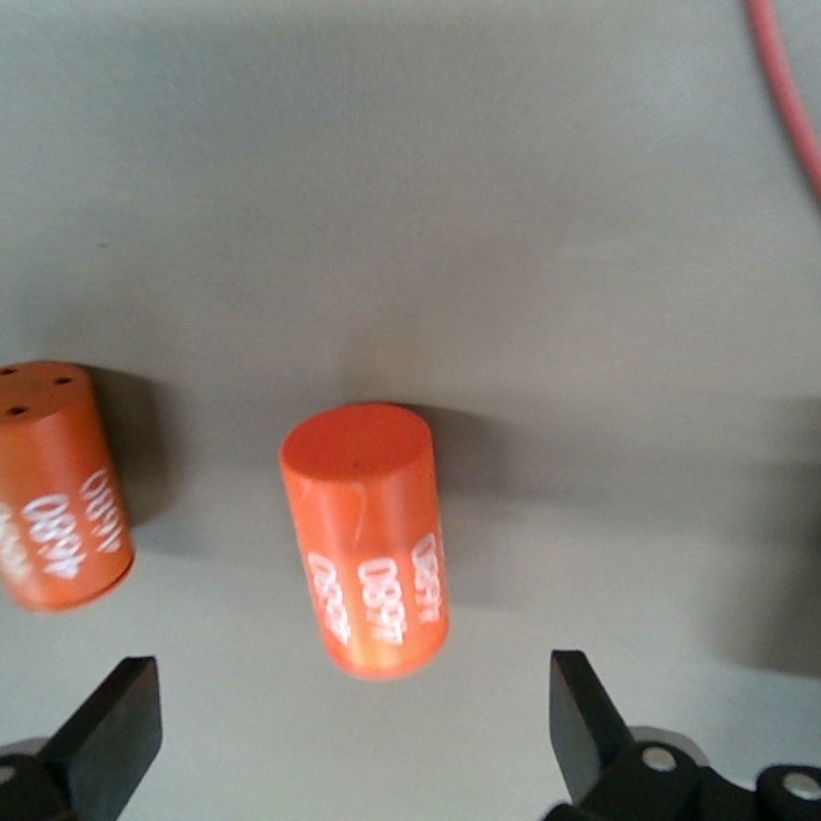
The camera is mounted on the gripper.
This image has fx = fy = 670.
Input: On which side, left or right, of the fingers is the orange cylinder at pixel (21, 426)?
Output: That's left.
Input: Using the camera on the wrist, should the hand be nudged up or down to point right at the orange cylinder at pixel (21, 426)?
Output: Should be up.
Input: How far in front of the end effector tip, along its axis, is the orange cylinder at pixel (21, 426)? Answer in mm.
Output: 42 mm from the fingertips.
